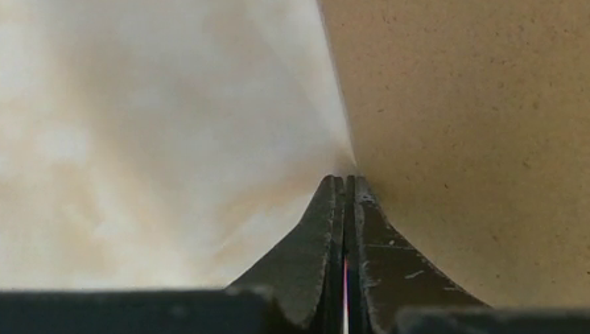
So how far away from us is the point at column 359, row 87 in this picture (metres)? About 0.139 m.
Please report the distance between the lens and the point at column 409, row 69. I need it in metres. About 0.132 m.
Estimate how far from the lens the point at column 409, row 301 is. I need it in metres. About 0.074 m.
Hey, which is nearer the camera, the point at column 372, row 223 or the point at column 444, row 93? The point at column 372, row 223.
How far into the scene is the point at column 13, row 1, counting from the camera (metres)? About 0.159 m.
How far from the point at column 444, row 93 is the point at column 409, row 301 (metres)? About 0.070 m.
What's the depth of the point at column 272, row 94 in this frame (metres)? About 0.146 m.
